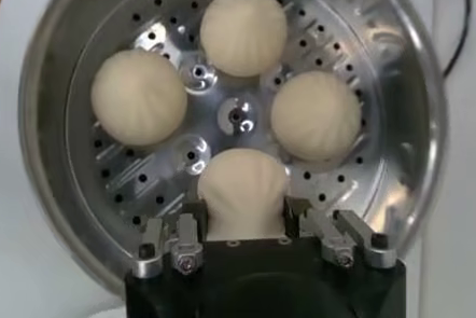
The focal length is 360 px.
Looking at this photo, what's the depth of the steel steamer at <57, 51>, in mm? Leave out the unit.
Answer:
254
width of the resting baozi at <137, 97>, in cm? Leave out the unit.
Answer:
7.4
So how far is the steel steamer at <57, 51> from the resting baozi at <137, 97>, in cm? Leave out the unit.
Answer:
6.5
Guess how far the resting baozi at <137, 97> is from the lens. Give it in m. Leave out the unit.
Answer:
0.262
